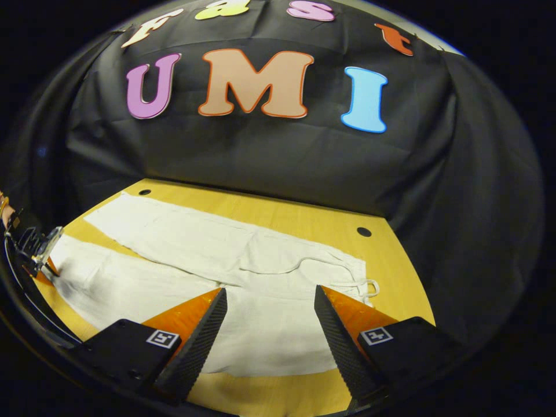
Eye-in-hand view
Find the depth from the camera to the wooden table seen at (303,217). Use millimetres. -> 577 mm
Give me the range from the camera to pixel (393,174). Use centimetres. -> 52.5 cm
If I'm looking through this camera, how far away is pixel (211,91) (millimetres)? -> 406 mm
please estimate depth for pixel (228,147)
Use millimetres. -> 524 mm
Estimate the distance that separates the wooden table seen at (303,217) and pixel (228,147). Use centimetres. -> 33.7 cm
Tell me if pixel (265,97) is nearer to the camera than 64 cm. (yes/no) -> Yes
